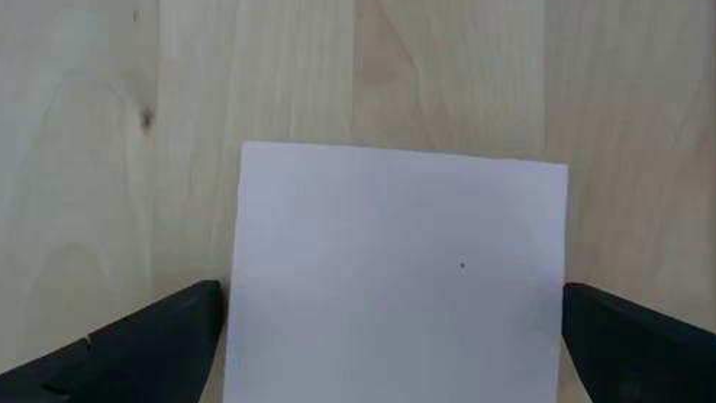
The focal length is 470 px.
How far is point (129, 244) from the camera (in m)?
0.107
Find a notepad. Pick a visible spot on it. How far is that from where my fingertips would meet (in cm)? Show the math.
Where the fingertips would meet: at (388, 311), depth ≈ 11.0 cm
Notepad: at (396, 305), depth ≈ 9.7 cm
Forward = object depth − fingertip depth = 9.7 − 11.0 = -1.3 cm
Right of the fingertips ≈ 0.1 cm
Down from the fingertips ≈ -0.3 cm
Total distance = √(forward² + right² + down²) = √((-1.3)² + 0.1² + (-0.3)²) = 1.3 cm
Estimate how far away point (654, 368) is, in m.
0.078
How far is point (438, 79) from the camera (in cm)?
11.3
